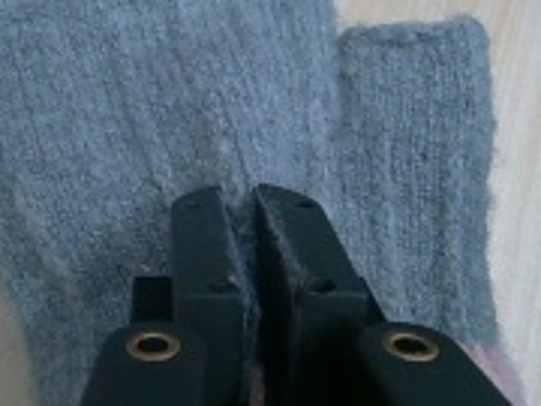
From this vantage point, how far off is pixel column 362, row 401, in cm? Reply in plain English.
From the lens, pixel column 362, row 401 is about 7.4 cm away.
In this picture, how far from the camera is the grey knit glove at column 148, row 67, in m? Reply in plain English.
The depth of the grey knit glove at column 148, row 67 is 0.121 m.
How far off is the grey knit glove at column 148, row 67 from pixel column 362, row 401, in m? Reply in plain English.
The actual distance between pixel column 362, row 401 and the grey knit glove at column 148, row 67 is close to 0.074 m.
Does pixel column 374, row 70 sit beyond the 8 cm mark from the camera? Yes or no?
yes
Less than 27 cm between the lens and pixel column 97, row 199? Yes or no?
yes
